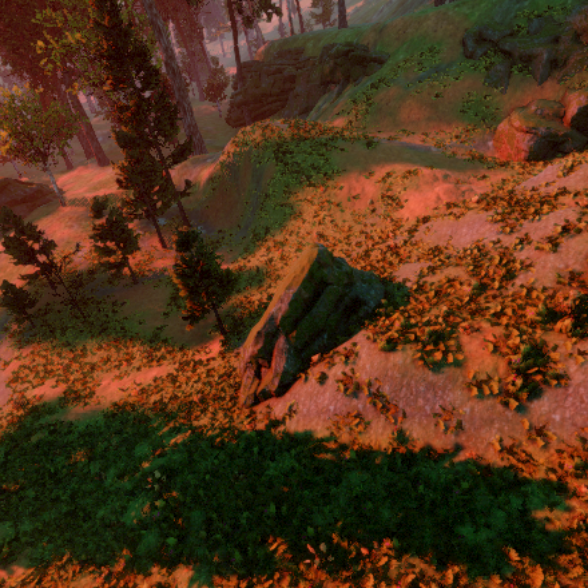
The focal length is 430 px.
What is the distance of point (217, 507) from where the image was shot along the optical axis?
1121 centimetres

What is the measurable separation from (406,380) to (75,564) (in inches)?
426

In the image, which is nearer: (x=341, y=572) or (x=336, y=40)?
(x=341, y=572)

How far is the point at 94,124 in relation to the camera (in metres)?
77.9

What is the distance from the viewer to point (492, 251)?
48.0 feet

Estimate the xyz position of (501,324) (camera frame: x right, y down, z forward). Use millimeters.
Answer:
(5545, 839, 11611)

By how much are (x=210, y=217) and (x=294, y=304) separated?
2433 cm

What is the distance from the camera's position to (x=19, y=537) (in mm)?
13061

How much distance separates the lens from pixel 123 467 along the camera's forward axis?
14.8 meters

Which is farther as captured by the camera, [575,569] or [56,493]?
[56,493]

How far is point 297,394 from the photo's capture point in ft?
45.2

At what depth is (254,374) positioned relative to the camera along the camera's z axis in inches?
603

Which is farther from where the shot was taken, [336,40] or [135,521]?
[336,40]

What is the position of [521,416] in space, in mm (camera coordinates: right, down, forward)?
(5296, 2874, 9962)

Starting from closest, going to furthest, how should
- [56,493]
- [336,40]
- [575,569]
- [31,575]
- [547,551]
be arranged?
[575,569] < [547,551] < [31,575] < [56,493] < [336,40]

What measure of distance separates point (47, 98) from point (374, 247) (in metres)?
61.5

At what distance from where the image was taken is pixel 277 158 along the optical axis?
3070 cm

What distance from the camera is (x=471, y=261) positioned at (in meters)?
14.8

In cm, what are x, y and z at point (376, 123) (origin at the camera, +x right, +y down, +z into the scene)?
(621, -1289, 3393)

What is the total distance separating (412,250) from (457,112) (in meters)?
16.3

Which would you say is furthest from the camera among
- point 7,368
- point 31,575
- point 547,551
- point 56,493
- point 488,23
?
point 488,23

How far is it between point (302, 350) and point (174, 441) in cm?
565

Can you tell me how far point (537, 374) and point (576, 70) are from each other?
89.0 feet
